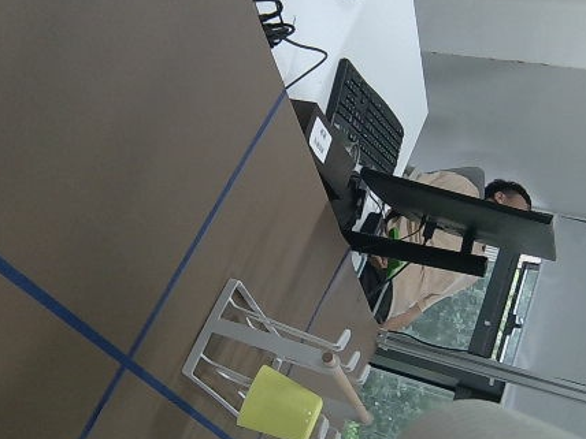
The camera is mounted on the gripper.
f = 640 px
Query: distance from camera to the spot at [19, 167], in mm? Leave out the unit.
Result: 505
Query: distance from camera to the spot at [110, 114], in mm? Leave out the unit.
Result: 576
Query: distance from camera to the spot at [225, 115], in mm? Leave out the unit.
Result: 734
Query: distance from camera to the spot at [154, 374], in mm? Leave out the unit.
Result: 708
